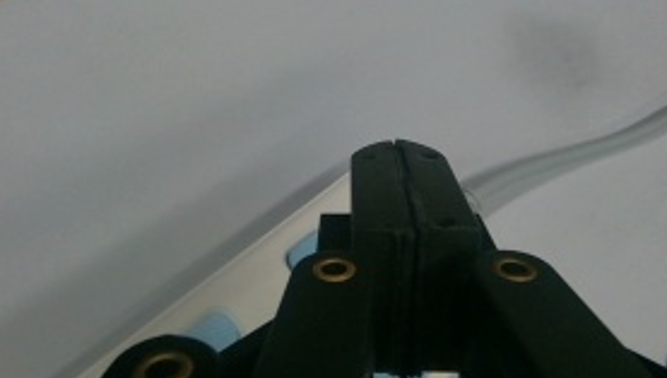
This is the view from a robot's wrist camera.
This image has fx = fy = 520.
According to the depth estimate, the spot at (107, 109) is 21.6 cm from the camera.
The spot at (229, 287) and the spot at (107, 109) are 10.3 cm apart.
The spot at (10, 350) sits 17.6 cm from the camera.
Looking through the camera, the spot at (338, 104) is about 23.4 cm away.
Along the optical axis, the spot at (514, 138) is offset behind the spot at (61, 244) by 5.0 cm.
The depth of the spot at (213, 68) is 23.2 cm.
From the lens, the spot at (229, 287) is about 16.4 cm away.
